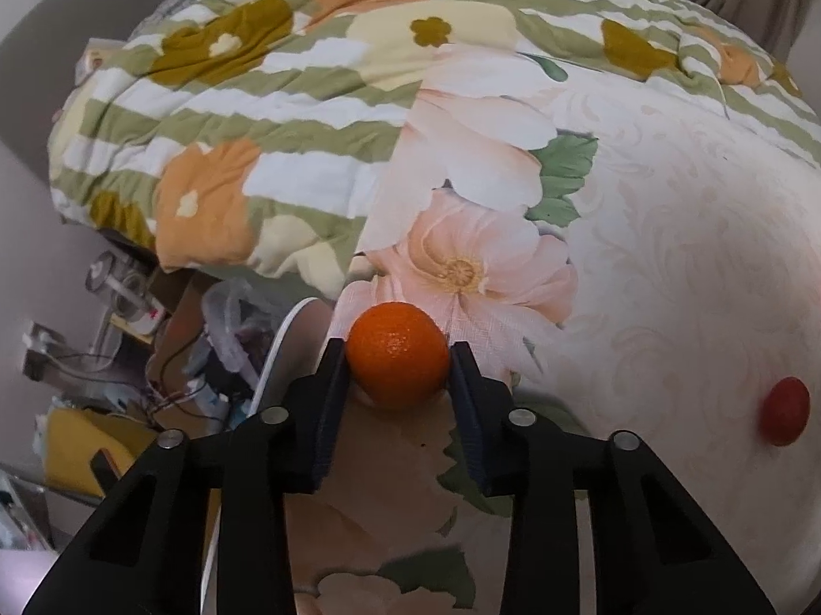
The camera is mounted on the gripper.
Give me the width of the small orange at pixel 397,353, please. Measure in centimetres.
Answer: 3.0
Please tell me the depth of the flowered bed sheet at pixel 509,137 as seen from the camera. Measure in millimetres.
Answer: 170
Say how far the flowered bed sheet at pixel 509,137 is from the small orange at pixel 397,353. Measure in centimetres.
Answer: 12.8
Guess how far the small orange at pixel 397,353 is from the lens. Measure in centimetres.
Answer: 10.0
